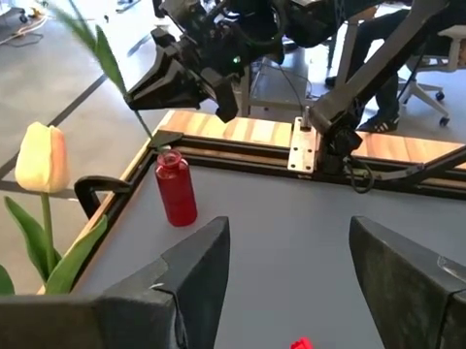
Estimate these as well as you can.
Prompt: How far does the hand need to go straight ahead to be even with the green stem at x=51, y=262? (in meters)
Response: Approximately 0.100 meters.

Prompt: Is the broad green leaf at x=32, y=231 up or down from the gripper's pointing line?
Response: The gripper should go down.

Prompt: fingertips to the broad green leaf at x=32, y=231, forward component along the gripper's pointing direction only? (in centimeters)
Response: 10.4 centimeters along the approach axis.

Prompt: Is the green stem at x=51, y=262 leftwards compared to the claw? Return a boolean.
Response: True

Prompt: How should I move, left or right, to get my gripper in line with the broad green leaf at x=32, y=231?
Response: Left, judging by the image.

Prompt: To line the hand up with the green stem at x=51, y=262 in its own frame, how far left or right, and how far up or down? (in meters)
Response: Move 0.167 meters to the left and 0.084 meters down.

